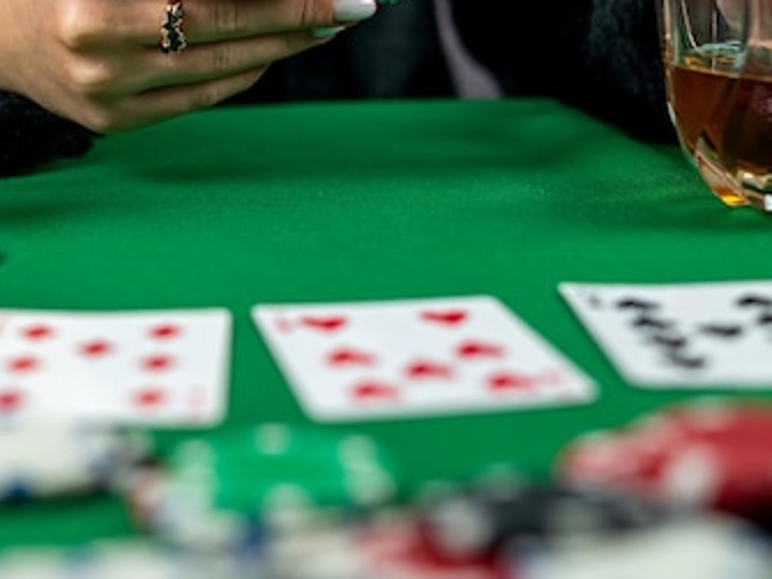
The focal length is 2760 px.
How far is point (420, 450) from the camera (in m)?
0.510
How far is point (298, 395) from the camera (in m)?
0.544
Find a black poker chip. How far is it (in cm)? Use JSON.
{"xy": [524, 515], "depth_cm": 44.5}
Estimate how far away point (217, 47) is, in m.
0.776
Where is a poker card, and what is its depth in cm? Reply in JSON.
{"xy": [729, 335], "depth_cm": 57.5}
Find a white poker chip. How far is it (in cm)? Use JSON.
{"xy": [19, 462], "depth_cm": 48.7}
